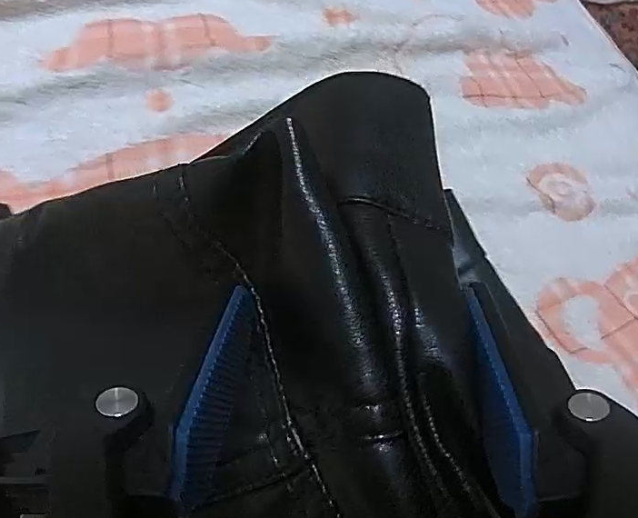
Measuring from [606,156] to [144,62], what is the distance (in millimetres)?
401

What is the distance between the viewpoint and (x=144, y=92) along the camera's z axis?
1.178ft

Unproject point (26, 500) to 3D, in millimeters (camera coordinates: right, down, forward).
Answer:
(-43, 38, 70)

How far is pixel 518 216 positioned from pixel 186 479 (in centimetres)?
36.9

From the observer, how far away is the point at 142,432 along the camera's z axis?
7.8 centimetres

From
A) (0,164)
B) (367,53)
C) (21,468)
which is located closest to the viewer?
(21,468)

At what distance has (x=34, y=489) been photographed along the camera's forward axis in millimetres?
70

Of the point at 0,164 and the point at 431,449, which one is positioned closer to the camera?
the point at 431,449

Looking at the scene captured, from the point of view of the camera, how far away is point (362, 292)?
101 millimetres

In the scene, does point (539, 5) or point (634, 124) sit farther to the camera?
point (539, 5)

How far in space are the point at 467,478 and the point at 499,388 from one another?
17mm

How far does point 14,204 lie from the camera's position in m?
0.299

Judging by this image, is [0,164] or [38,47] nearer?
[0,164]

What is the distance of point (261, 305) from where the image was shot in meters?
0.115

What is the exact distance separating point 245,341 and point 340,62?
0.357 meters

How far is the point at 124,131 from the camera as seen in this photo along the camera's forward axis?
34.4cm

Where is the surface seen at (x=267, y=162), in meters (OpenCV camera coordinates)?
(-0.011, -0.021, 0.119)

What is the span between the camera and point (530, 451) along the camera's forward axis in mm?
72

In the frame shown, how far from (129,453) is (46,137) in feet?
1.008

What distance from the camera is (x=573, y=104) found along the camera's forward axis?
48.4 cm

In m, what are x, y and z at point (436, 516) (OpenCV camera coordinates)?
(0.019, 0.045, 0.088)

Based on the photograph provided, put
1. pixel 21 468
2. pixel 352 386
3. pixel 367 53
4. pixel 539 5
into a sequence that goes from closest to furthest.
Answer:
pixel 21 468, pixel 352 386, pixel 367 53, pixel 539 5

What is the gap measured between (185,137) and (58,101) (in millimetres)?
92
